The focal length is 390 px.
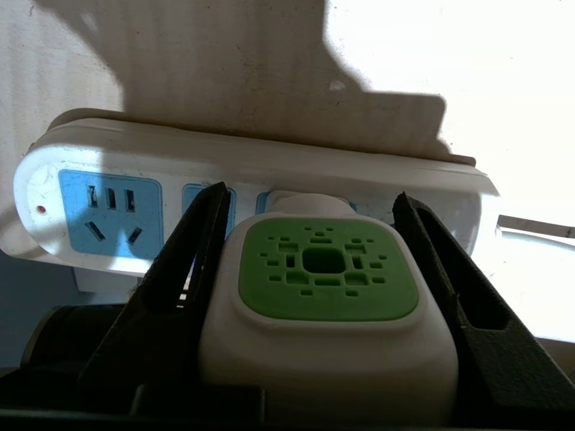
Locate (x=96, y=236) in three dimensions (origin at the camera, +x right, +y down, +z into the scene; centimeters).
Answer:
(-7.7, 0.8, 15.2)

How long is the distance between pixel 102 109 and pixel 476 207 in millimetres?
155

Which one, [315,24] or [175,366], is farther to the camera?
[315,24]

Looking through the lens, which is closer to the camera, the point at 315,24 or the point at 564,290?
the point at 315,24

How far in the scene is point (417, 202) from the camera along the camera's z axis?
0.387ft

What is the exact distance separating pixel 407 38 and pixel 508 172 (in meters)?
0.07

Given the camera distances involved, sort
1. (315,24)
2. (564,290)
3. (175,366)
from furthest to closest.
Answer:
1. (564,290)
2. (315,24)
3. (175,366)

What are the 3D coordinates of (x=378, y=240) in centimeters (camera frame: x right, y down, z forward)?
(2.1, 0.6, 9.0)

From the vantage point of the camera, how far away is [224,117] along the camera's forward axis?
0.512ft

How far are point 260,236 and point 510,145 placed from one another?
0.12 m

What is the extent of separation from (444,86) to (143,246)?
5.21 inches

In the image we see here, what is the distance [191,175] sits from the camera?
14.0cm

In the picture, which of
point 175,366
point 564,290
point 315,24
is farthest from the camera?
point 564,290

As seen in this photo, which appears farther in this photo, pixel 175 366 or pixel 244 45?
pixel 244 45

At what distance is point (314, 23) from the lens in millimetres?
138

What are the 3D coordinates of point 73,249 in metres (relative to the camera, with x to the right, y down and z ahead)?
(-0.087, 0.014, 0.155)

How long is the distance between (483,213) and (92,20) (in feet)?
0.54

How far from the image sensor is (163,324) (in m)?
0.07

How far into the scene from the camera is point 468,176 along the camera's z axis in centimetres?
15.1

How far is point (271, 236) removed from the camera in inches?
3.53

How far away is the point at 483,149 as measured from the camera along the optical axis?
158 millimetres

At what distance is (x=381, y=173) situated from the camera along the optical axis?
14.5 cm

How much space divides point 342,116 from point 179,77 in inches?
2.60
